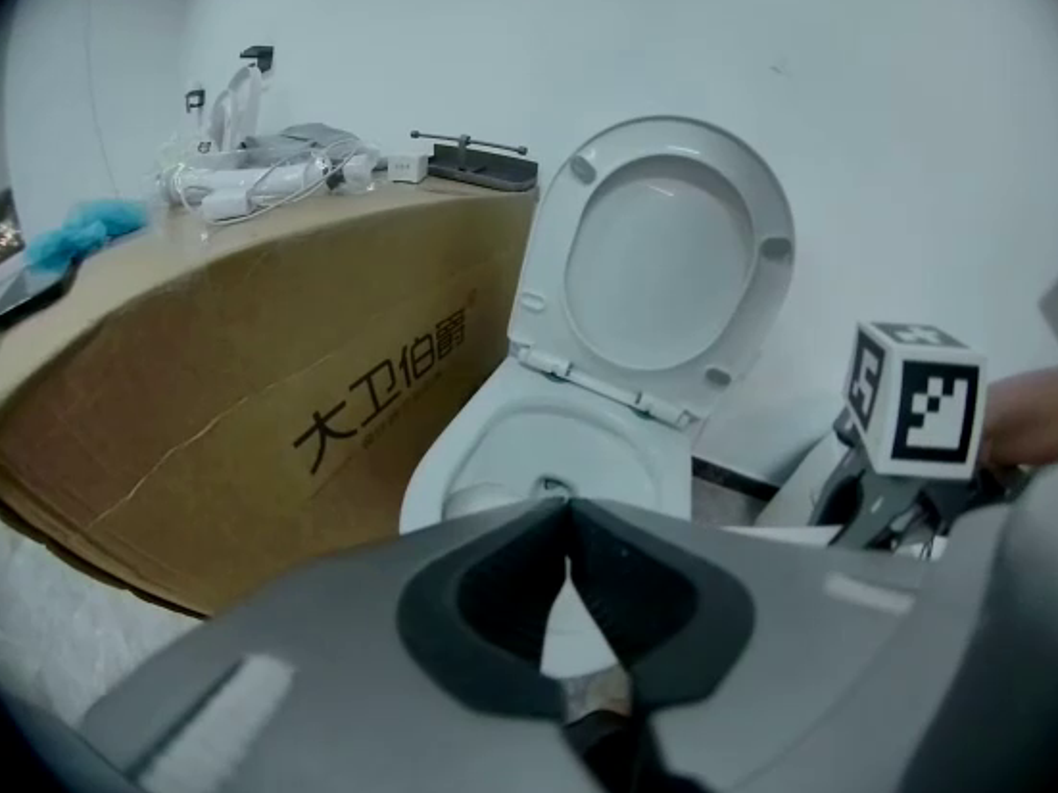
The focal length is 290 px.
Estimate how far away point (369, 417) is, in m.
0.349
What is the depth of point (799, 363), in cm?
59.8
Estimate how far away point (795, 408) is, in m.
0.651
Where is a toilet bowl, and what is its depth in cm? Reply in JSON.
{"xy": [661, 246], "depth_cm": 36.6}
